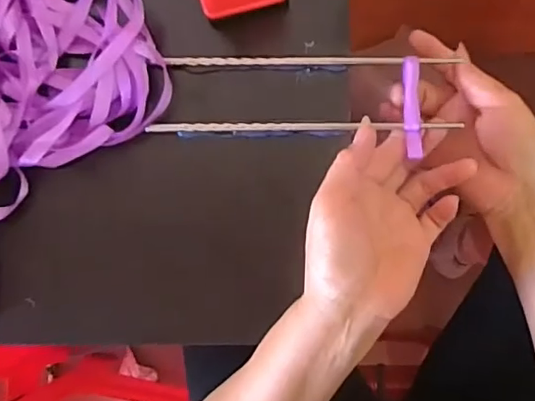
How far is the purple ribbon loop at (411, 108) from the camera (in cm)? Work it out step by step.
Endpoints: (409, 56), (414, 161)
Real span ≈ 7.3 cm
Span in the image = sqrt((414 - 409)^2 + (161 - 56)^2) = 105 px
Focal length ≈ 560 px
Depth = focal length * real span / span in the image = 560 * 7.3 / 105 = 38.9 cm
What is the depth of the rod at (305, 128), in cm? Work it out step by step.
Endpoints: (144, 128), (464, 126)
Real span ≈ 22.8 cm
Span in the image = sqrt((464 - 144)^2 + (128 - 126)^2) = 320 px
Depth = focal length * real span / span in the image = 560 * 22.8 / 320 = 39.9 cm
